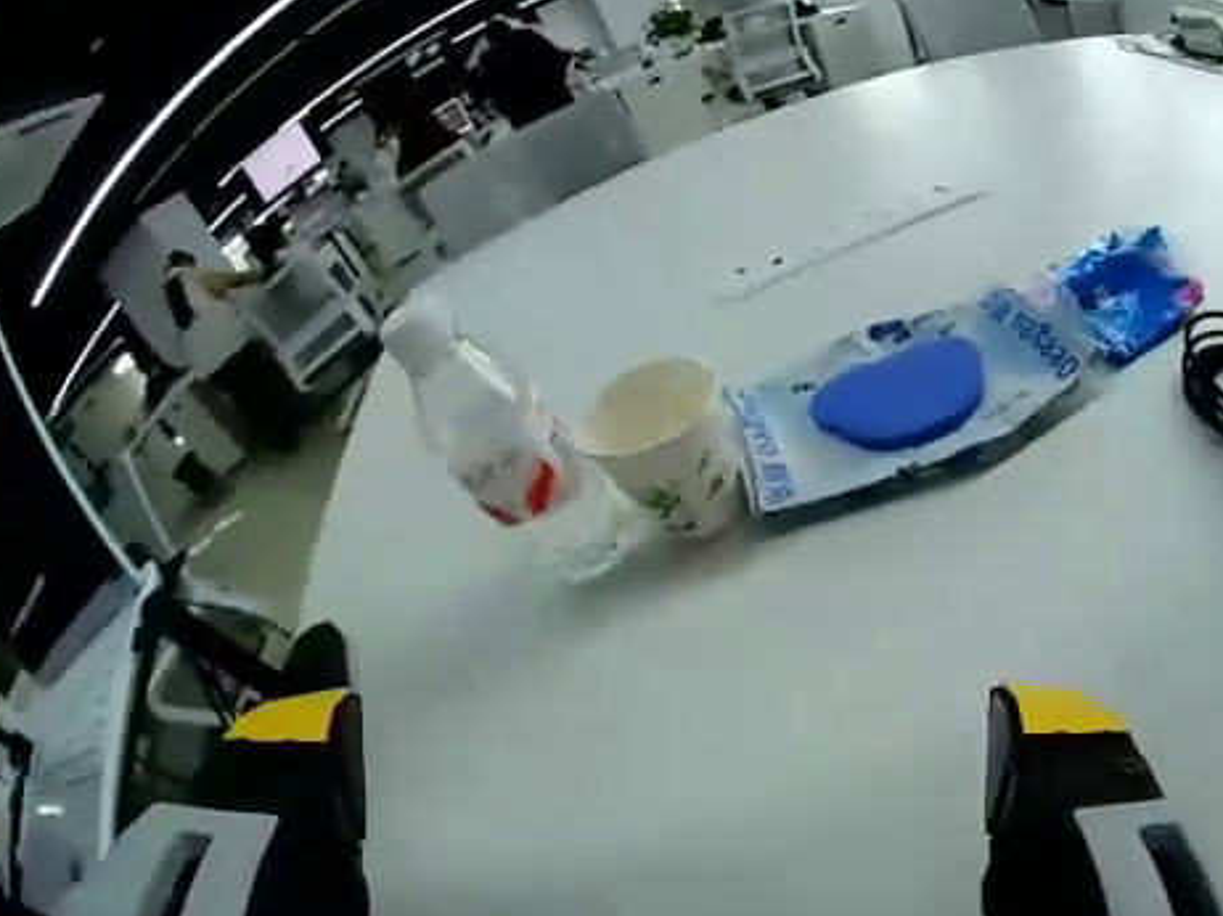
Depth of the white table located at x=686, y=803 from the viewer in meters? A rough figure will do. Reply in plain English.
Approximately 0.20 metres.
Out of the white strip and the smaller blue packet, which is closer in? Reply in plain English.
Closer: the smaller blue packet
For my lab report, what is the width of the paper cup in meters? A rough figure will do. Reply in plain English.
I'd say 0.06 metres.
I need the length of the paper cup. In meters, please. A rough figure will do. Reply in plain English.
I'd guess 0.10 metres.
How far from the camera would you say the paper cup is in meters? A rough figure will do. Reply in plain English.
0.25 metres or so.
